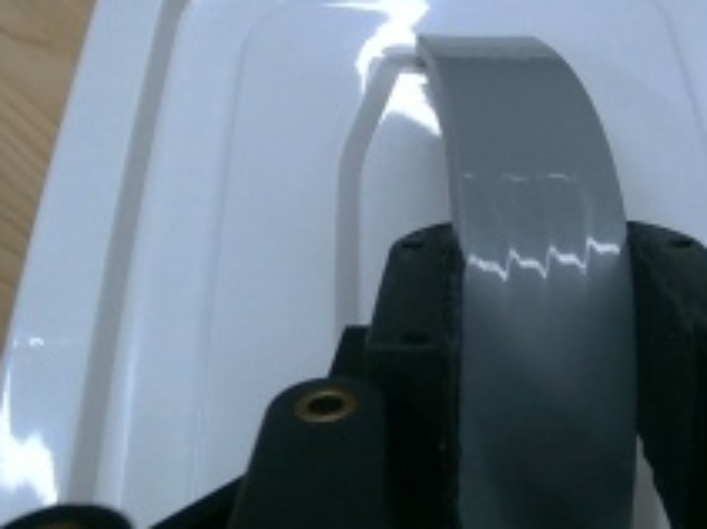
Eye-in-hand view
Input: What distance separates the white lid at [185, 148] from the camera in millimeters?
Output: 225
Input: How far from point [216, 289] is point [259, 148] in millimeters?
Output: 46
Input: How far is point [216, 289] from me, looking through this camera in millimeters?
Output: 206
Input: Please tell me the depth of the grey arched handle at [521, 148] as seen from the camera. Answer in millimeters.
Output: 109
Input: What distance is point [38, 266] from the camera at in millimeters?
Output: 202
Input: Range to point [259, 148] in millimeters?
Output: 224
